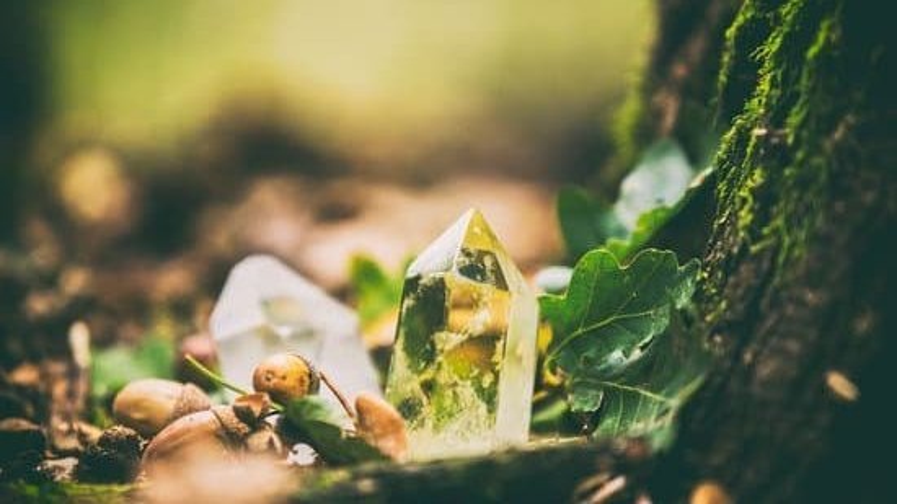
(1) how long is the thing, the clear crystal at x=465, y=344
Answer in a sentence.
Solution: In the real world, the longest dimension of the clear crystal at x=465, y=344 is about 2.3 inches.
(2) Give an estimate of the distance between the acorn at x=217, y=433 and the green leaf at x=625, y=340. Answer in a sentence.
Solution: Taking depth into account, the acorn at x=217, y=433 and the green leaf at x=625, y=340 are 3.9 inches apart.
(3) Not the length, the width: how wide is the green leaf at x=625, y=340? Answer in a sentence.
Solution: The true width of the green leaf at x=625, y=340 is 1.8 inches.
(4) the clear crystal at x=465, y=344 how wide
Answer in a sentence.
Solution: The span of the clear crystal at x=465, y=344 from edge to edge is 1.3 inches.
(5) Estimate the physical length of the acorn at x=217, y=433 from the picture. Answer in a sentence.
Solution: Measured along its longest side, the acorn at x=217, y=433 is about 1.2 inches.
